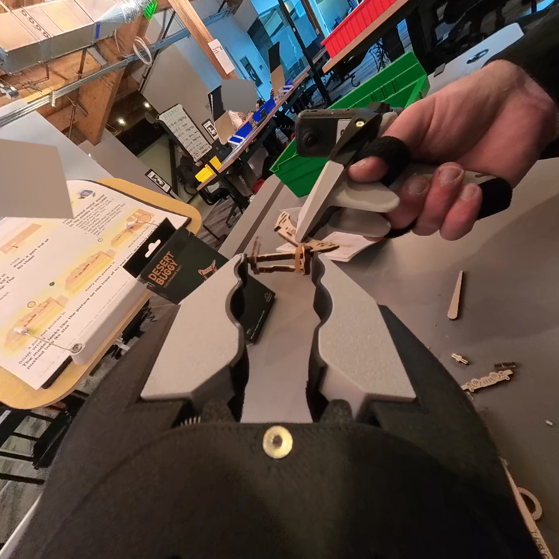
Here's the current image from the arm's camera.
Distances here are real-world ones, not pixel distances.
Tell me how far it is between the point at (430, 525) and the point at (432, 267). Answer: 259 mm
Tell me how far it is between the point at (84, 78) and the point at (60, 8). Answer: 1343 mm
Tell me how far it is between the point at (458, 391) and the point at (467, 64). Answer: 724 mm
